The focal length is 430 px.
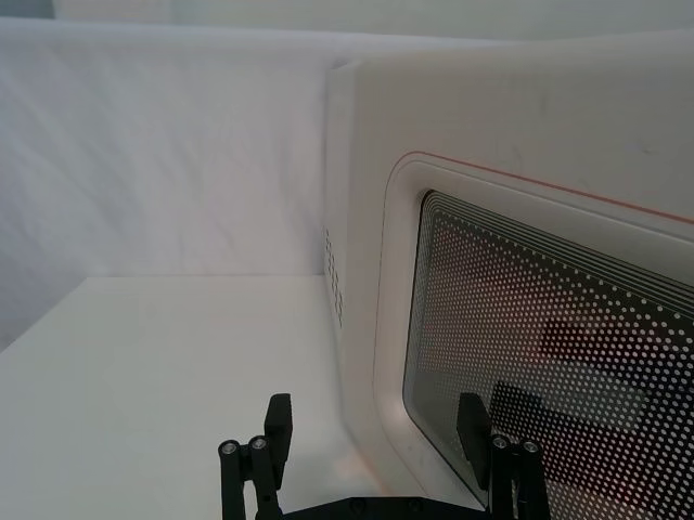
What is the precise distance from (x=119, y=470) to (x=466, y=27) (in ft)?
2.080

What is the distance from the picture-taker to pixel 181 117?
1.561 ft

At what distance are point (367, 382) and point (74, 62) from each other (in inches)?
17.51

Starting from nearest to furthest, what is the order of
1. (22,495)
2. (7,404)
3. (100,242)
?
(22,495)
(7,404)
(100,242)

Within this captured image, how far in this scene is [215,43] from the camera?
0.449 meters

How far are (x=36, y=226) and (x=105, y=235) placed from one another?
7.7 centimetres

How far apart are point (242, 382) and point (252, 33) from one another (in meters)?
0.356

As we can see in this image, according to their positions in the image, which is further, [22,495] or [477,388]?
[22,495]

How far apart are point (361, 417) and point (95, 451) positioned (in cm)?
18.1

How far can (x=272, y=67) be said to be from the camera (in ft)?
1.523

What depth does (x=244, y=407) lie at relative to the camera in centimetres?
33.5

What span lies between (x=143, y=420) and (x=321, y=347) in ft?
0.542

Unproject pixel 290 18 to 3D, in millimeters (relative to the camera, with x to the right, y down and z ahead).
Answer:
(-78, -310, 548)

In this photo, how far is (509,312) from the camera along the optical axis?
0.165 m

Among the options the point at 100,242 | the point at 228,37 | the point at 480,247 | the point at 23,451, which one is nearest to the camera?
the point at 480,247

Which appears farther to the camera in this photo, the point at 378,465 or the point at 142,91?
the point at 142,91

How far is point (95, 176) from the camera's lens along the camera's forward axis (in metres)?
0.490

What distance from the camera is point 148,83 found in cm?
45.7

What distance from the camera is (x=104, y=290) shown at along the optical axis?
1.637ft

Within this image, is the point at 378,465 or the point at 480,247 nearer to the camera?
the point at 480,247

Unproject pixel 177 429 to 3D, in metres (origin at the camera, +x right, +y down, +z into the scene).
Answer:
(-0.126, 0.123, 0.311)

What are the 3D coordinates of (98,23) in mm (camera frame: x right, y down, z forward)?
(-259, -243, 436)

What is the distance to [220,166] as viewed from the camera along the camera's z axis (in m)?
0.503
